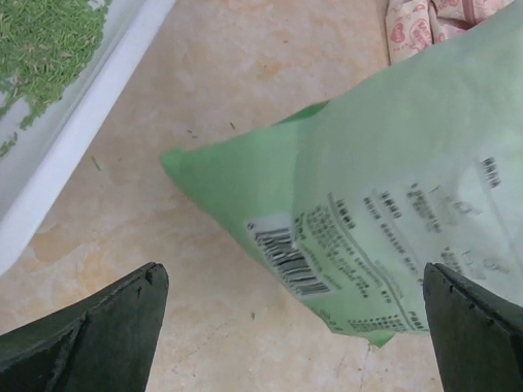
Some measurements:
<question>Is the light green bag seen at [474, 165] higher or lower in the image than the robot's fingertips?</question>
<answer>higher</answer>
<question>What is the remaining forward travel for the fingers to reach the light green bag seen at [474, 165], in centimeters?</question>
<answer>6.4 cm</answer>
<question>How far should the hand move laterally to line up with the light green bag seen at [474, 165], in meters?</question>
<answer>0.080 m right</answer>
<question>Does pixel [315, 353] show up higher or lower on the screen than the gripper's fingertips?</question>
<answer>lower</answer>
